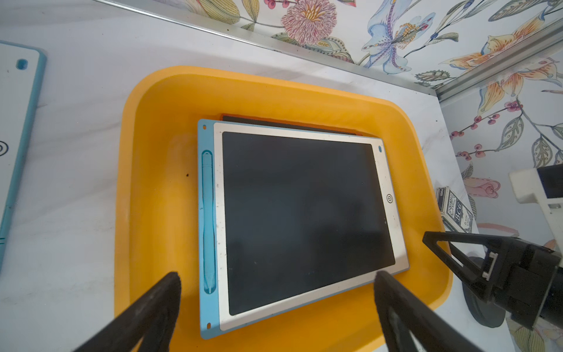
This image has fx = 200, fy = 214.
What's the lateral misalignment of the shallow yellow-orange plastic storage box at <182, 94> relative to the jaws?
About 8.8 cm to the left, I think.
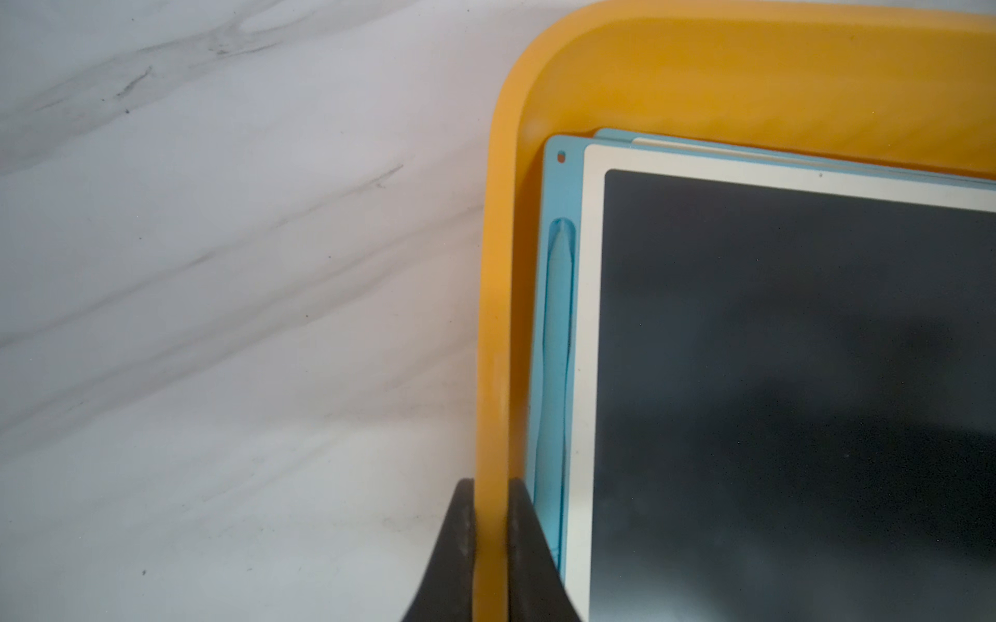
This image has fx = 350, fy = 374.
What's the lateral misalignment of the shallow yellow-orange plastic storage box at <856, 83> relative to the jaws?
About 13.3 cm to the right, I think.
